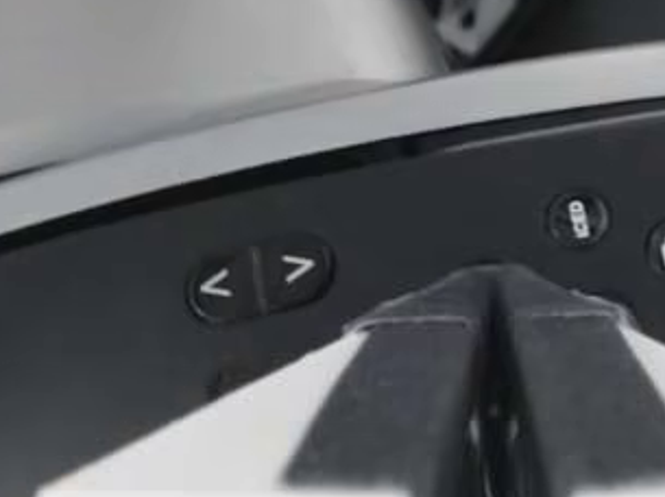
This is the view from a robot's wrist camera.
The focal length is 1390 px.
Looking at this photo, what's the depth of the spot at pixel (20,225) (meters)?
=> around 0.214 m
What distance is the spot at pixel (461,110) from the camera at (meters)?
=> around 0.201 m
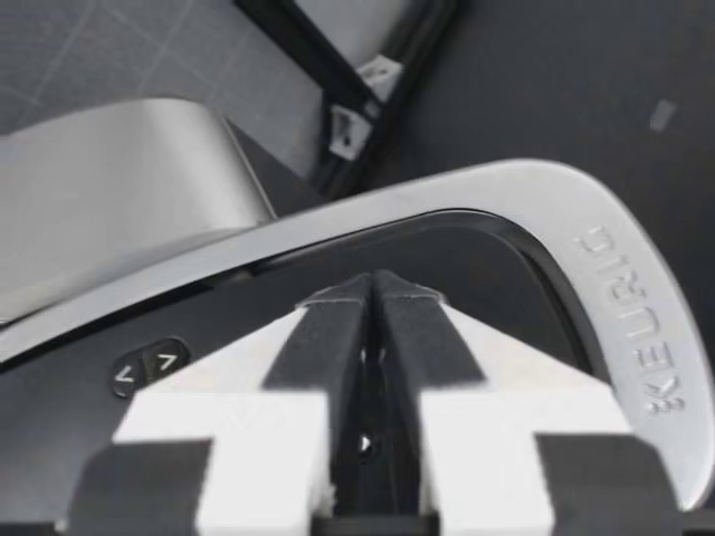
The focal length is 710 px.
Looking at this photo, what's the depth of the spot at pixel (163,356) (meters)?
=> around 0.172 m
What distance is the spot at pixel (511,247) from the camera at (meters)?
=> around 0.161 m
